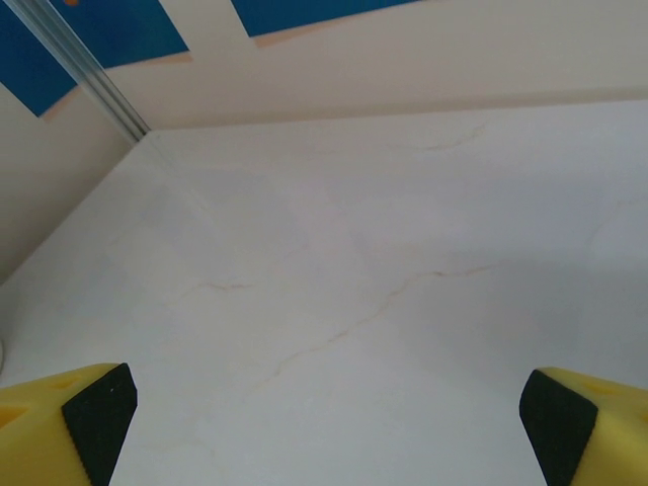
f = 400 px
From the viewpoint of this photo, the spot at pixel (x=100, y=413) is 8.3 centimeters away.
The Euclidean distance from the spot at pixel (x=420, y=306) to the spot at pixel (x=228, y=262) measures 22.6 centimeters.
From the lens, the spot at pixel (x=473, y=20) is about 39.1 centimeters away.
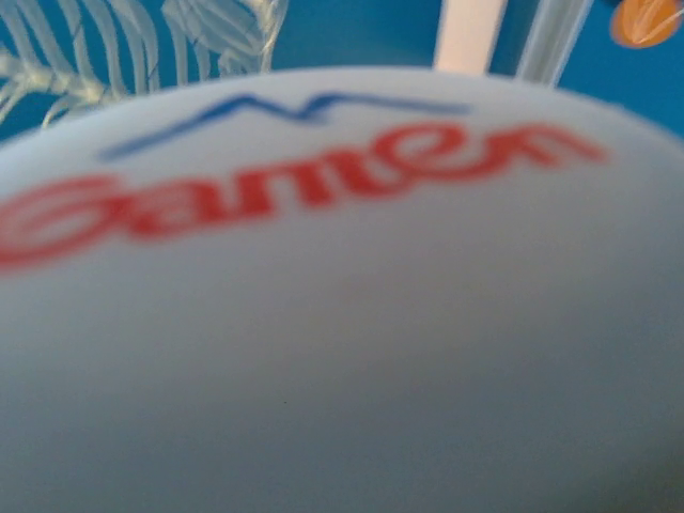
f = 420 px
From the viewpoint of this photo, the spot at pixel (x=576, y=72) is 52.2 centimeters away.
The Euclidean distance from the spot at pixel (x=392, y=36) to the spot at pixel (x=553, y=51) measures 32.4 centimeters.
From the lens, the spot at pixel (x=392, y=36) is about 30.5 centimeters away.
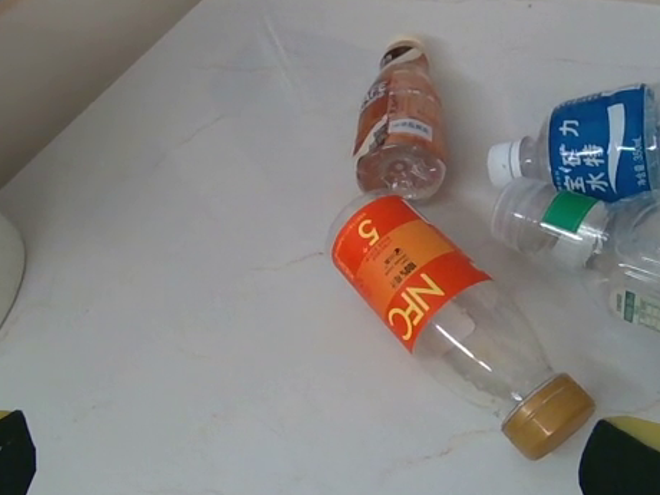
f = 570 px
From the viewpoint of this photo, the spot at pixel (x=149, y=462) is 34.7 centimeters away.
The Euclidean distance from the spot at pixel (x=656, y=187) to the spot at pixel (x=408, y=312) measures 14.4 centimeters.
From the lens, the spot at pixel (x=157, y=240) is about 46.2 centimeters away.
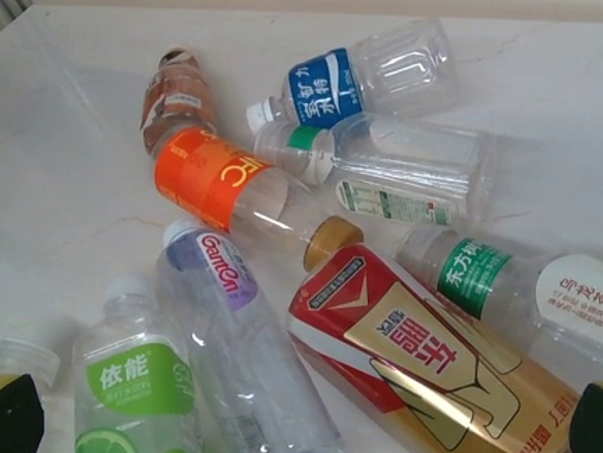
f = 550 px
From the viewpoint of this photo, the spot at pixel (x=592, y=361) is 23.5 centimeters away.
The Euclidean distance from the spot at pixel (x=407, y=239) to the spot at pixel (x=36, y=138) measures 40.6 centimeters.
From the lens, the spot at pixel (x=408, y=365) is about 24.2 centimeters away.
